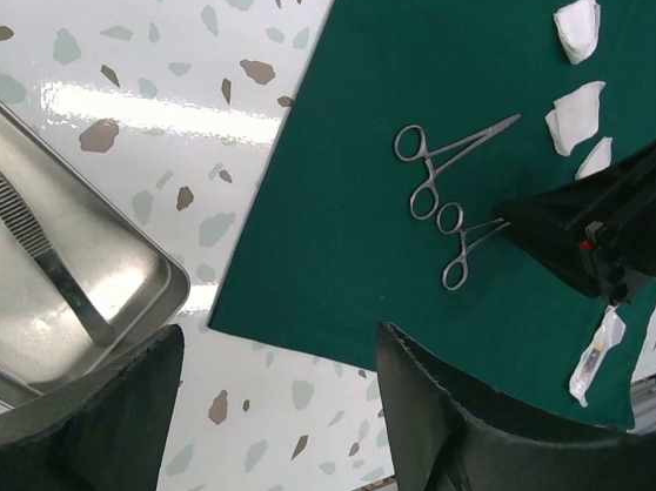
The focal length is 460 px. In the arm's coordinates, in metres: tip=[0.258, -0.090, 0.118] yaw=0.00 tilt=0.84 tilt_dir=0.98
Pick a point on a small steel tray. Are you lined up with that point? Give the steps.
Small steel tray: pixel (37, 345)
Spot straight below the gripper: (180, 271)
Gap right in the image ≈ -0.066 m
Gap up in the image ≈ -0.029 m
Image right, in the arm's axes = (cos(yaw), sin(yaw)) = (cos(0.00), sin(0.00)) = (1.000, 0.000)
Image up, in the arm's axes = (-sin(yaw), cos(yaw)) = (0.000, 1.000)
Move = gap right × image right + gap up × image up = -0.066 × (1.000, 0.000) + (-0.029) × (0.000, 1.000) = (-0.066, -0.029) m
New position = tip + move = (0.258, -0.090) + (-0.066, -0.029) = (0.192, -0.119) m
Distance to move = √((-0.066)² + (-0.029)²) = 0.072 m
Lined up (within 0.02 m)? 0.072 ≥ 0.02, so no
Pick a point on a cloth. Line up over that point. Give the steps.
Cloth: pixel (450, 49)
Spot straight below the gripper: (180, 271)
Gap right in the image ≈ 0.203 m
Gap up in the image ≈ 0.136 m
Image right, in the arm's axes = (cos(yaw), sin(yaw)) = (cos(0.00), sin(0.00)) = (1.000, 0.000)
Image up, in the arm's axes = (-sin(yaw), cos(yaw)) = (0.000, 1.000)
Move = gap right × image right + gap up × image up = 0.203 × (1.000, 0.000) + 0.136 × (0.000, 1.000) = (0.203, 0.136) m
New position = tip + move = (0.258, -0.090) + (0.203, 0.136) = (0.461, 0.046) m
Distance to move = √(0.203² + 0.136²) = 0.244 m
Lined up already (within 0.02 m)? 0.244 ≥ 0.02, so no
